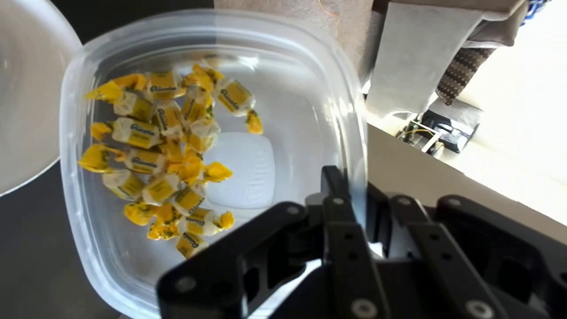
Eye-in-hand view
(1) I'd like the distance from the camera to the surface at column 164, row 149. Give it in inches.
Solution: 7.3
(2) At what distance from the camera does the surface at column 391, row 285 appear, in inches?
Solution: 3.4
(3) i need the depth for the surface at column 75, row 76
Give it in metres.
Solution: 0.173
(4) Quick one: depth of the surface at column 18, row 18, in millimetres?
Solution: 222
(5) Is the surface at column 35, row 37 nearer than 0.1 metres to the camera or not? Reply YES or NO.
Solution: NO
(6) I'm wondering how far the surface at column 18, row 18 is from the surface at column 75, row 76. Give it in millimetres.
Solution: 101
